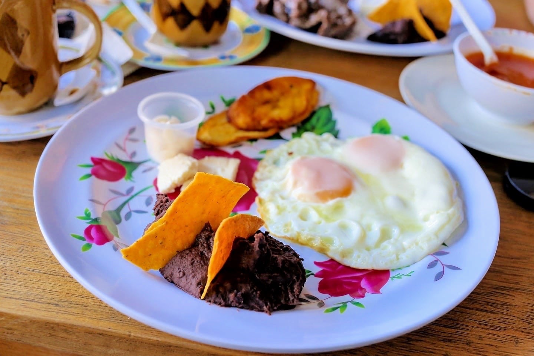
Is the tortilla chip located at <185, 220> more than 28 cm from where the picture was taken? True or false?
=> True
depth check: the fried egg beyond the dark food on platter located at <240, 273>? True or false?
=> True
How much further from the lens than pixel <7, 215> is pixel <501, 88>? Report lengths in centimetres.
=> 7.5 cm
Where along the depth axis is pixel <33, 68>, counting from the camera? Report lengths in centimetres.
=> 43.7 cm
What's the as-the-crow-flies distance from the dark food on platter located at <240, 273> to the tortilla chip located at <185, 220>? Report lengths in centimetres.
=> 4.2 cm
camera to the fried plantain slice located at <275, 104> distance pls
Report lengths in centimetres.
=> 49.3 cm
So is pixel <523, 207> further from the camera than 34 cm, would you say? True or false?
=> True
